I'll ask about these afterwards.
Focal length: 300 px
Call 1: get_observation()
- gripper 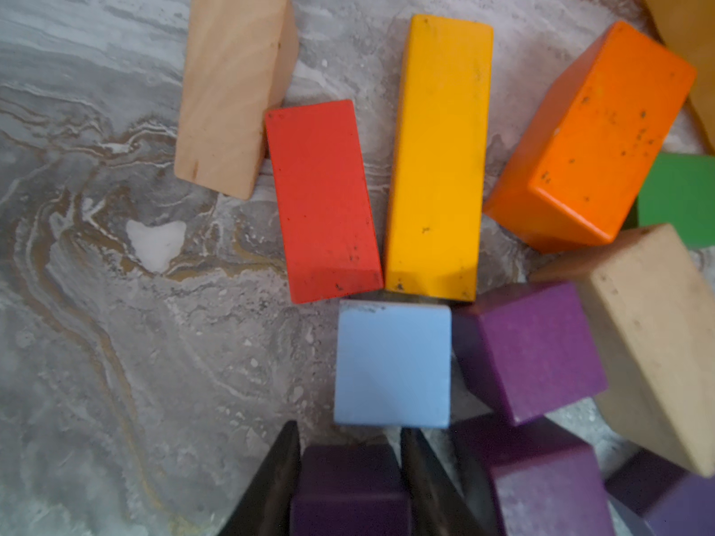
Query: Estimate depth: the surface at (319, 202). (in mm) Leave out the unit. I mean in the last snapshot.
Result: 96
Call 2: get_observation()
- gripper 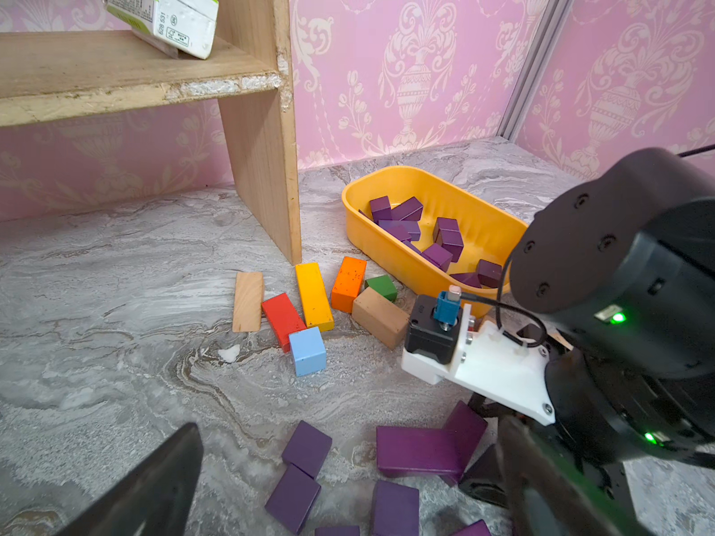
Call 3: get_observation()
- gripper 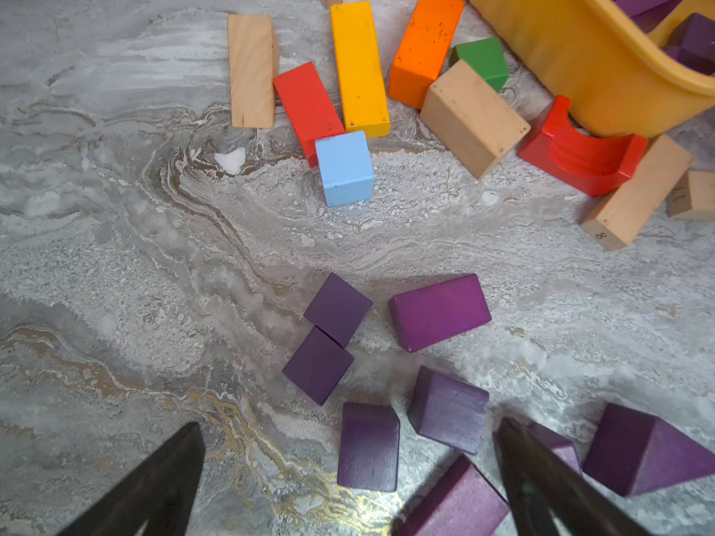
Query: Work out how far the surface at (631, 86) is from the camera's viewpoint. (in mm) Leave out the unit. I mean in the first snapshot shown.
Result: 89
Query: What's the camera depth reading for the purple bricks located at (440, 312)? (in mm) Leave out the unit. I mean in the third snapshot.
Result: 174
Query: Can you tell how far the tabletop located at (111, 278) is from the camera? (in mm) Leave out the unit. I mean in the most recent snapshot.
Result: 191
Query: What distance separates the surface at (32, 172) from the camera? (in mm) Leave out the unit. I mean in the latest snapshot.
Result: 202
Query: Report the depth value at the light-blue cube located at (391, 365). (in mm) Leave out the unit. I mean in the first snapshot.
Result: 79
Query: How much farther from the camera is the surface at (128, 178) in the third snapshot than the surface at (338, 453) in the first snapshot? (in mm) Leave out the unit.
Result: 105
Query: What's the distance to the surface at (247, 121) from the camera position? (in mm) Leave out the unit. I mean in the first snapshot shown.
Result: 100
